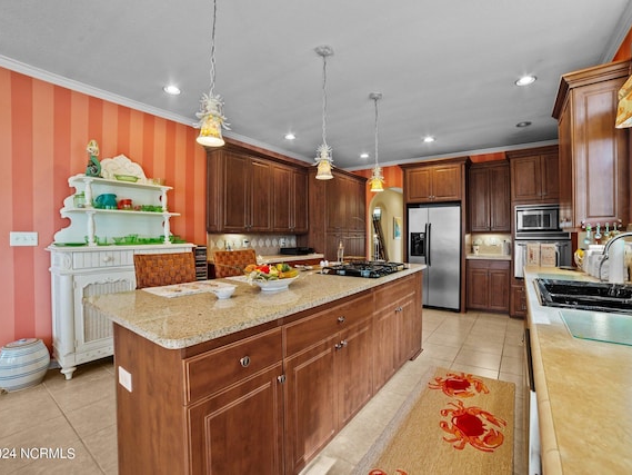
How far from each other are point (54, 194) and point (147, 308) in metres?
2.51

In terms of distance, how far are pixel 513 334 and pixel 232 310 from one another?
3.88 metres

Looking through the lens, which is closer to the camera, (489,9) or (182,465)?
(182,465)

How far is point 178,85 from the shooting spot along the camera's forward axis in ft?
10.3

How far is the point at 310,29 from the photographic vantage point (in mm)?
2267

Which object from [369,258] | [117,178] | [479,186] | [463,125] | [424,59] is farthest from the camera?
[369,258]

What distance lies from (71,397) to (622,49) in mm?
5149

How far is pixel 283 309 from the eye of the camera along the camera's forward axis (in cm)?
137

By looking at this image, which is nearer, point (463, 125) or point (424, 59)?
point (424, 59)

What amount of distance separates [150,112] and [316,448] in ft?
12.9

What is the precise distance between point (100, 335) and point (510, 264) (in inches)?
215

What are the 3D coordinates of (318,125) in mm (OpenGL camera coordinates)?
(47, 1614, -4250)

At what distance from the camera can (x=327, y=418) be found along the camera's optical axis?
1717 millimetres

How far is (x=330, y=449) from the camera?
1.77m

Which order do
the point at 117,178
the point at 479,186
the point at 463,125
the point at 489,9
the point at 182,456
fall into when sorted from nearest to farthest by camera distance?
the point at 182,456 → the point at 489,9 → the point at 117,178 → the point at 463,125 → the point at 479,186

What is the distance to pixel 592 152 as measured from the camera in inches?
83.4

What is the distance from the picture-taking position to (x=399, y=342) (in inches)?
106

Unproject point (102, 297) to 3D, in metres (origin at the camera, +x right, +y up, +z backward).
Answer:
(-1.18, -0.33, -1.71)

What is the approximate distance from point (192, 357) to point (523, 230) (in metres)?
4.97

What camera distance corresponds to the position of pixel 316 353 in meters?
1.61

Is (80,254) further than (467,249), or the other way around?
(467,249)

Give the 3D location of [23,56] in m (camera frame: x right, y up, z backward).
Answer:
(-2.52, 1.57, -2.70)

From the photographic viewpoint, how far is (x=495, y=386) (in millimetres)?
2422
